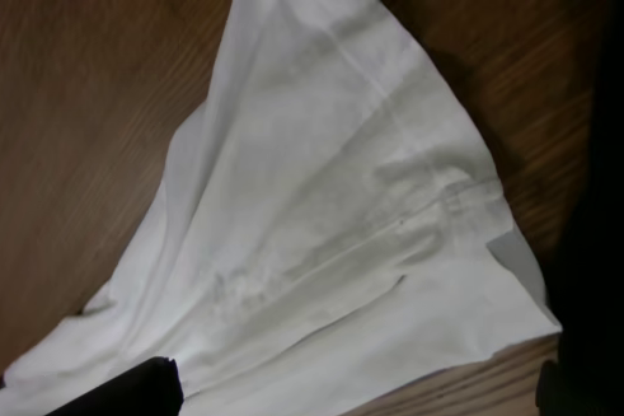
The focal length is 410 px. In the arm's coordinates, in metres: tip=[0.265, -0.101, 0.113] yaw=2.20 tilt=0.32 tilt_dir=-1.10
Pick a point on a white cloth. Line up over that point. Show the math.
White cloth: at (309, 279)
Spot straight below the gripper: (428, 229)
Offset right in the picture ≈ -0.065 m
Offset up in the picture ≈ -0.043 m
Picture right, in the arm's axes = (cos(yaw), sin(yaw)) = (cos(2.20), sin(2.20)) = (-0.589, 0.808)
Picture up, in the arm's axes = (-sin(yaw), cos(yaw)) = (-0.808, -0.589)
Move = offset right × picture right + offset up × picture up = -0.065 × (-0.589, 0.808) + (-0.043) × (-0.808, -0.589) = (0.073, -0.027) m
New position = tip + move = (0.265, -0.101) + (0.073, -0.027) = (0.338, -0.128) m
Length of the move = √(0.073² + (-0.027)²) = 0.078 m
Lined up already (within 0.02 m)? 0.078 ≥ 0.02, so no
